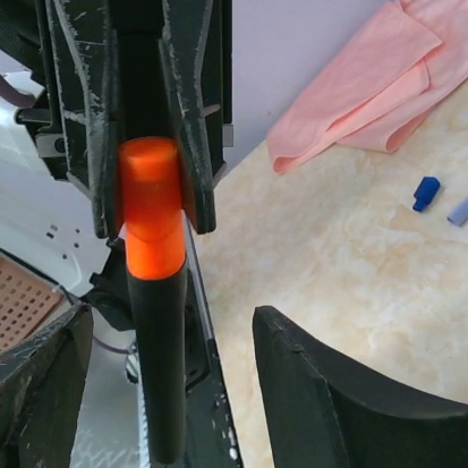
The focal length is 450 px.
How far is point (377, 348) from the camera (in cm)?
37.0
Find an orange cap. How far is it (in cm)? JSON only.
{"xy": [149, 158], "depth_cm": 10.7}
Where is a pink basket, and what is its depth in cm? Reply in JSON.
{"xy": [8, 301], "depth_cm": 90.8}
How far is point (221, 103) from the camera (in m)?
0.17
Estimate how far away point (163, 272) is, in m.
0.12
